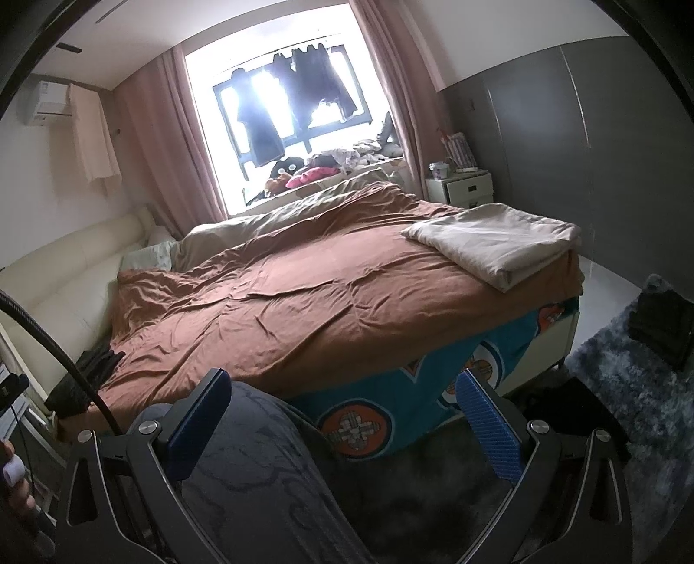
What's the camera's distance to the spot at pixel (294, 375)? Reply in plain English.
The spot at pixel (294, 375) sits about 16.0 inches away.
What distance separates the spot at pixel (473, 262) from the camera? Reply in plain English.
Close to 17.2 inches.
How far is the teal patterned cover @ (412, 391) from where the picture was taken? Reply in plain English.
The depth is 17.8 inches.
Depth reading at the spot at pixel (423, 329)? Reply in plain English.
Estimated at 16.2 inches.
Checking: how far is the spot at pixel (563, 260) from my camera right now? Reply in plain English.
Around 16.6 inches.
What is the true 3D distance from the teal patterned cover @ (412, 391) to the spot at pixel (388, 331)? Reply in plain English.
Close to 5.2 inches.
